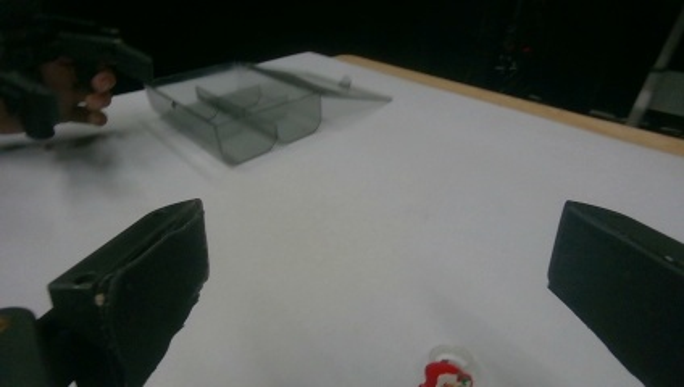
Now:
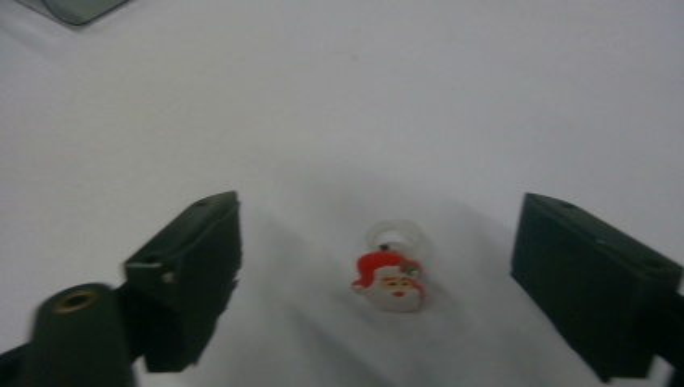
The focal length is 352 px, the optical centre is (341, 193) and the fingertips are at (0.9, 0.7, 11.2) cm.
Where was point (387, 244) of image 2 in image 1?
[446, 359]
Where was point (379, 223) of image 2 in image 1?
[438, 346]
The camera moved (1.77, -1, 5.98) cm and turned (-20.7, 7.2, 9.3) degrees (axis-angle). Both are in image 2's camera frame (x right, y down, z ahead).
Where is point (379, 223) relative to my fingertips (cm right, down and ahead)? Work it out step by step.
Same point in image 1: (438, 346)
Lens distortion: small
With the camera's turn undone = (438, 346) rotated by (20.7, -7.2, -9.3) degrees = (397, 196)
Disparity in y = 196 - 223 = -27 px
Pixels from centre = 196 - 193 = 3 px
Depth = (focal length × move down - pixels from centre × move ahead) / disparity = (352 × (-1) - 3 × 5.98) / (-27) = (-352 - 17.94) / (-27) = -369.94 / (-27) = 13.7 cm
Right of the camera = (x - centre x) × depth / focal length = (379 - 341) × 13.7 / 352 = 1.5 cm
Down from the camera = (y - centre y) × depth / focal length = (223 - 193) × 13.7 / 352 = 1.2 cm
From the fingertips = (right, down, depth) - fingertips = (1.5, 1.2, 13.7) - (0.9, 0.7, 11.2) = (0.6, 0.5, 2.5) cm
If I closed now, would that point be between the fingertips? no
